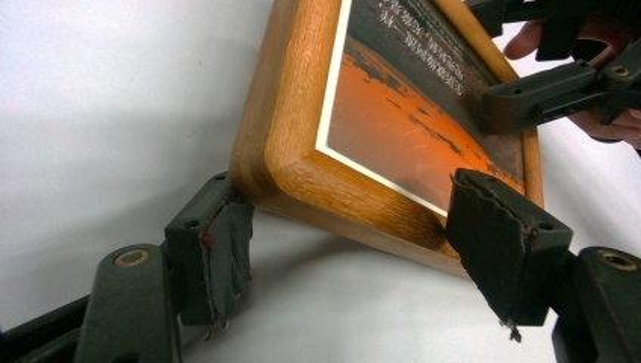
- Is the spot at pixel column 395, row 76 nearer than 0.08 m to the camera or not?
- No.
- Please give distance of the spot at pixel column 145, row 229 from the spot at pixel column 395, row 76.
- About 9.1 cm.
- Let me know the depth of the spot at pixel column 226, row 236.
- Its depth is about 7.6 cm.
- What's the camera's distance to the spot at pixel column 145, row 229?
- It's 9.7 cm away.
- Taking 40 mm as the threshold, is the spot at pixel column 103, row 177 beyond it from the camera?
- Yes.
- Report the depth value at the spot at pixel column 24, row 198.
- Estimated at 8.5 cm.
